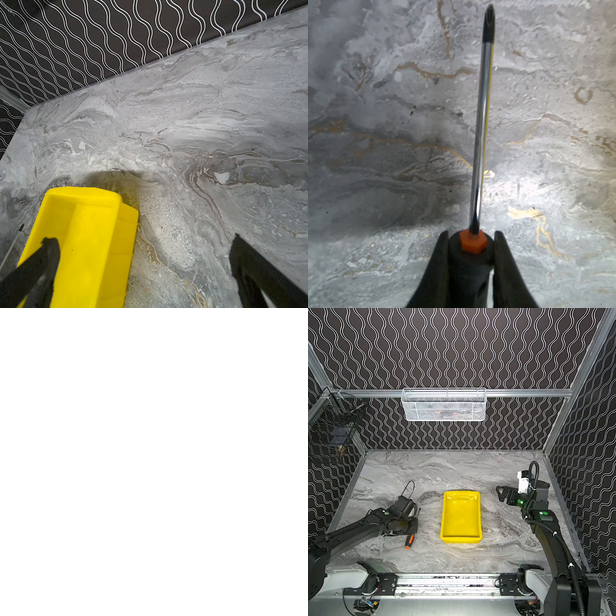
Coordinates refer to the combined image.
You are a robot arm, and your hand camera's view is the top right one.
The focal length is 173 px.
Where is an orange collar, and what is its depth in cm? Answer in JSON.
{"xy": [473, 242], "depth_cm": 8.1}
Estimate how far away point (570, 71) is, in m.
0.12
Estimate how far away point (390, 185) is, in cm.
10.9
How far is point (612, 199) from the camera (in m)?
0.14
